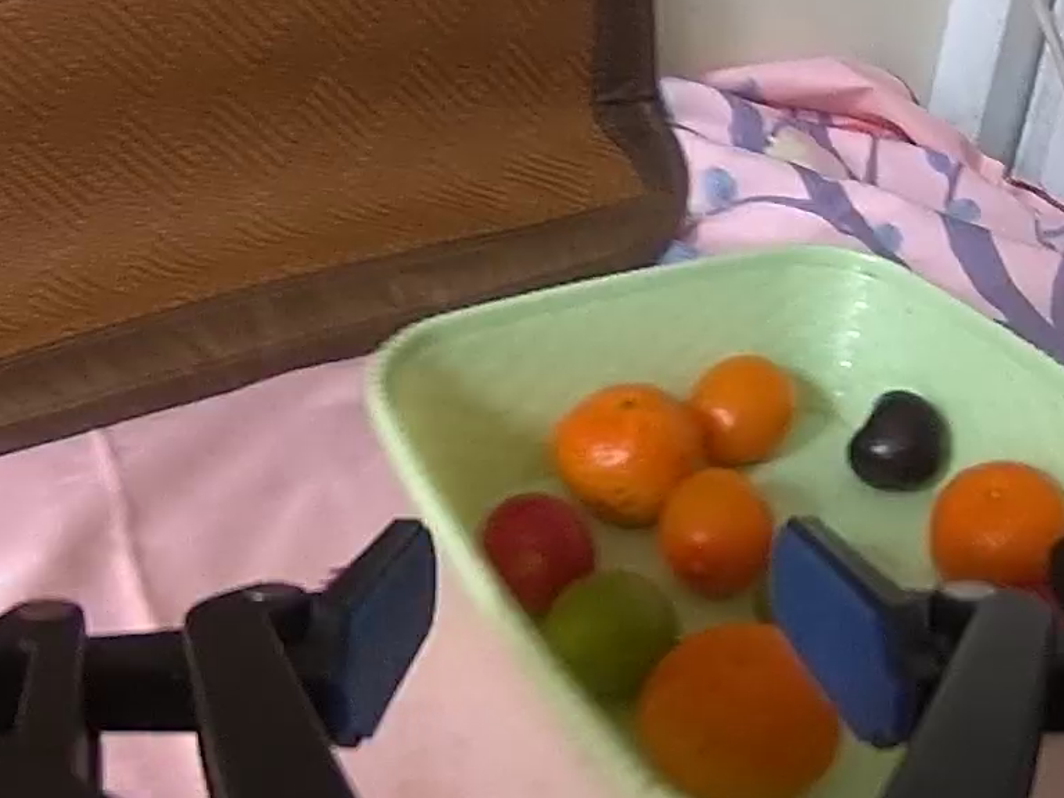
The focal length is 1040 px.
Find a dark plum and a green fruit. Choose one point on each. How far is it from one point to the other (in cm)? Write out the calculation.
Dark plum: pixel (897, 441), depth ≈ 28.1 cm
Green fruit: pixel (613, 632), depth ≈ 20.6 cm
Gap across the image ≈ 8.4 cm
Depth gap = 28.1 − 20.6 = 7.5 cm
Distance = √(gap across the image² + depth gap²) = √(8.4² + 7.5²) = 11.3 cm
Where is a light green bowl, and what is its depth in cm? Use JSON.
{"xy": [395, 383], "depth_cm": 24.2}
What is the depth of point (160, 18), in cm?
32.9
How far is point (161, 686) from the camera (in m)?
0.089
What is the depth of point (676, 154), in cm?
46.4
